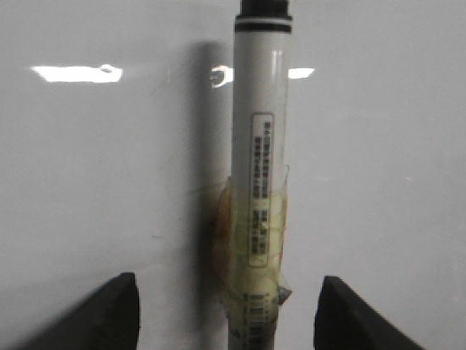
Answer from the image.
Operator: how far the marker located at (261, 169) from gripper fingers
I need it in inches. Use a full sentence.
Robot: Distance from the claw tips to the marker located at (261, 169) is estimated at 1.6 inches.
